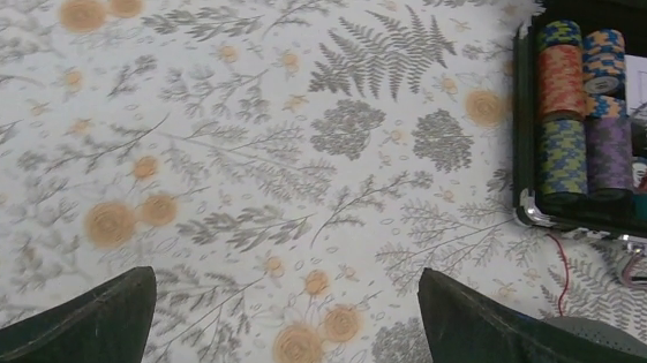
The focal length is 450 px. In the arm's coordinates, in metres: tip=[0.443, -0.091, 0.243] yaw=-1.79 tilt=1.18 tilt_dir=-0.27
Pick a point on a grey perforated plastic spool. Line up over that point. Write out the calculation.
Grey perforated plastic spool: at (596, 331)
Spot straight below the gripper: (255, 328)
Error right in the picture ≈ 0.242 m
Error up in the picture ≈ -0.004 m
Picture right, in the arm's axes = (cos(yaw), sin(yaw)) = (cos(-1.79), sin(-1.79)) = (-0.217, -0.976)
Picture up, in the arm's axes = (-sin(yaw), cos(yaw)) = (0.976, -0.217)
Move = error right × picture right + error up × picture up = 0.242 × (-0.217, -0.976) + (-0.004) × (0.976, -0.217) = (-0.056, -0.235) m
Goal = tip + move = (0.443, -0.091) + (-0.056, -0.235) = (0.387, -0.326) m
Length of the move = √((-0.056)² + (-0.235)²) = 0.242 m
Lined up to begin with (within 0.02 m)? 0.242 ≥ 0.02, so no
